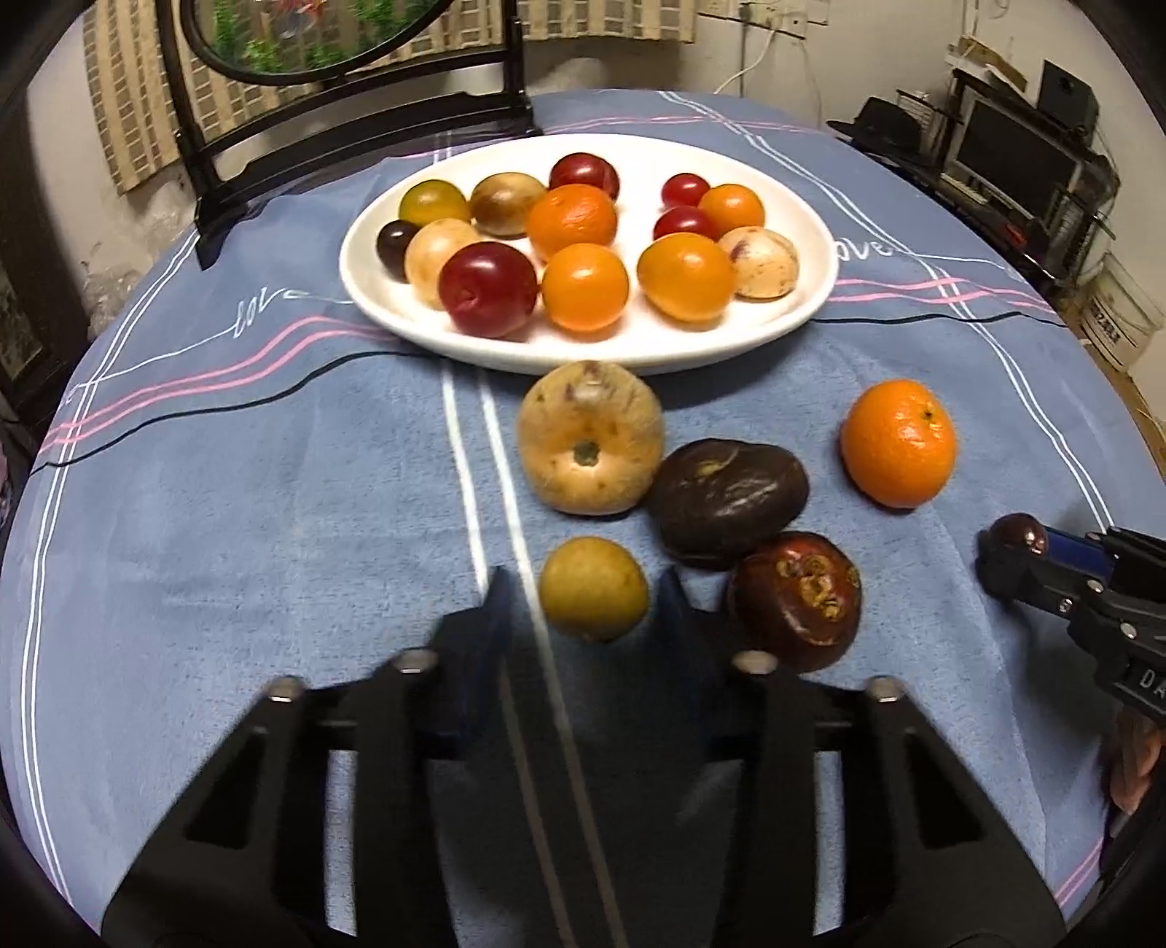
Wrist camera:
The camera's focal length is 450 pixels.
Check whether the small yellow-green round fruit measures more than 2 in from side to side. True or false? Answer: False
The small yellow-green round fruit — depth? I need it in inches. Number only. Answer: 4.2
